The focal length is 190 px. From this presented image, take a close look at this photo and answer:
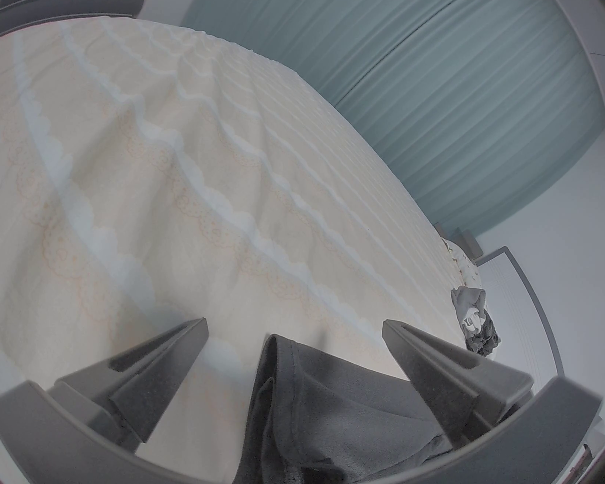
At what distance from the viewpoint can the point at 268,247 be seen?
5.16 inches

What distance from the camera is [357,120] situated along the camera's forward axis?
3.972 ft

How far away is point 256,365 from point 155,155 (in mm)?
139

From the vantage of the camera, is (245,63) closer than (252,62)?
Yes

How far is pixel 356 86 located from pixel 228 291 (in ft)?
4.975

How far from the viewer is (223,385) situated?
0.245ft

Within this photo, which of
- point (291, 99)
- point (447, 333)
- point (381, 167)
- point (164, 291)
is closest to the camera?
point (164, 291)

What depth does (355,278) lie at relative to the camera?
0.193 m

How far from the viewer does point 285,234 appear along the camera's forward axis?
15.1 cm

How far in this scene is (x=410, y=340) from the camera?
0.072 meters

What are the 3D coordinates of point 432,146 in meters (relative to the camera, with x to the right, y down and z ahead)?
(0.974, -0.694, 1.162)

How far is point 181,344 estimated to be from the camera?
0.064m

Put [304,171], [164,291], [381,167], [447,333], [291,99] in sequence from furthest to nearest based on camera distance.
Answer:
[381,167], [291,99], [447,333], [304,171], [164,291]

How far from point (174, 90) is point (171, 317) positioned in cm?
20.7

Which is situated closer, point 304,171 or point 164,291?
point 164,291

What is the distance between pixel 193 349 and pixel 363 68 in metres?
1.578

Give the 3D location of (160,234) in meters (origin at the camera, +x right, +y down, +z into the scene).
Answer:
(-0.070, -0.003, 0.081)

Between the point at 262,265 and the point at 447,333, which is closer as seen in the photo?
the point at 262,265

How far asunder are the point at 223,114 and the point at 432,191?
5.555 ft

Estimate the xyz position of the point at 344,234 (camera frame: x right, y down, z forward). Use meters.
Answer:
(0.050, -0.009, 0.222)

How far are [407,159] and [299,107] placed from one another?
1.230 metres

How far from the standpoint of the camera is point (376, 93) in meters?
1.058

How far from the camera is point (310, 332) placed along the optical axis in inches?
4.85
